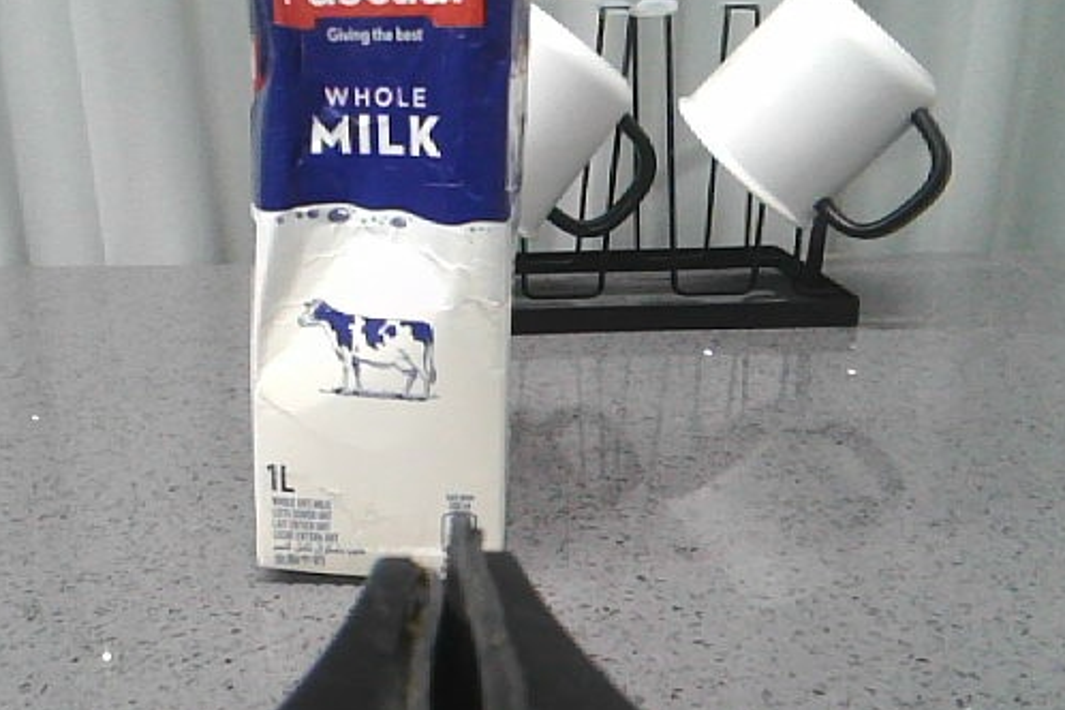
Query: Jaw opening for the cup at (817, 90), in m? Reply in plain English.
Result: The real width of the cup at (817, 90) is roughly 0.117 m.
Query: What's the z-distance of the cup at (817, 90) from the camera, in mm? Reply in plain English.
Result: From the lens, the cup at (817, 90) is about 484 mm away.
